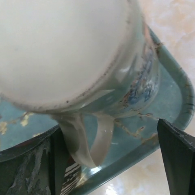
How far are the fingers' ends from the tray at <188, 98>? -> 8.1 cm.
